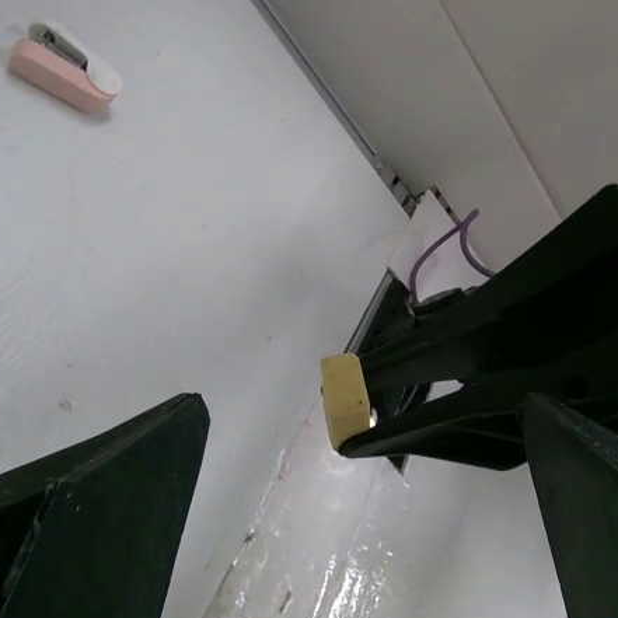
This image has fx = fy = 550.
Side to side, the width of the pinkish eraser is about 4.3 centimetres.
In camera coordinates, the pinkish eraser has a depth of 37.8 centimetres.
